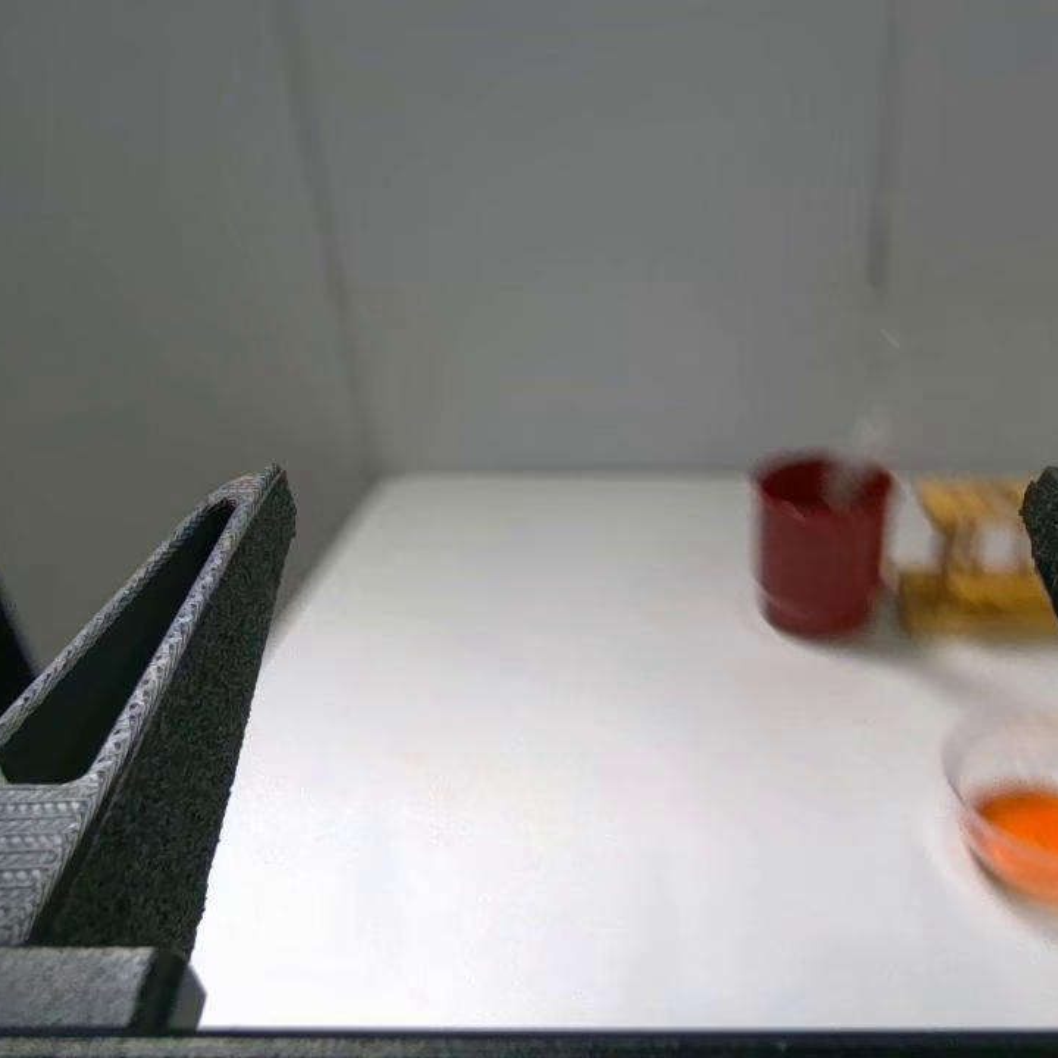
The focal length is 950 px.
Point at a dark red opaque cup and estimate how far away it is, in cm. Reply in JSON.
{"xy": [819, 538], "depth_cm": 52.7}
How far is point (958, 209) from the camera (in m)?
0.640
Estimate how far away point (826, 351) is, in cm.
70.5
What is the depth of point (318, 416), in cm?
80.7
